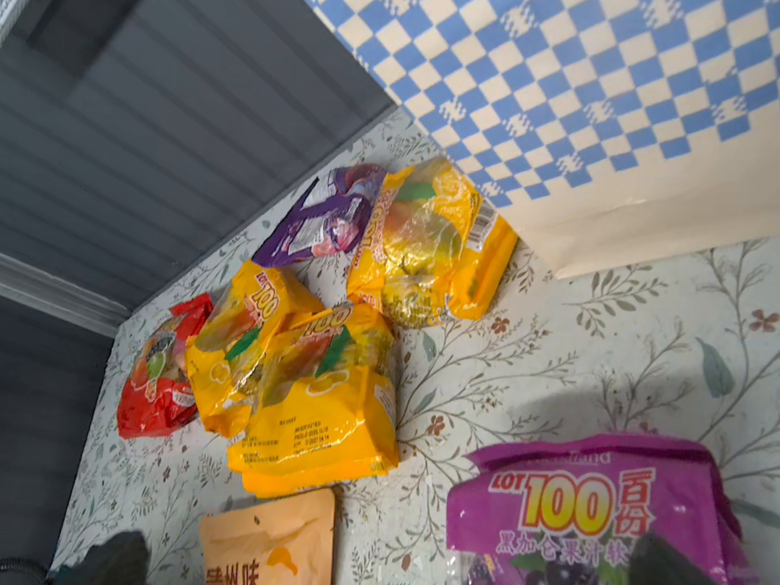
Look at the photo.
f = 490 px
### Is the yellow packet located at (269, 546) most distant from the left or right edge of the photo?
Right

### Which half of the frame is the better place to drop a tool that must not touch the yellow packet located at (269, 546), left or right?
Right

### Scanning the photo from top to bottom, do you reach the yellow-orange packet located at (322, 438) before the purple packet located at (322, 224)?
No

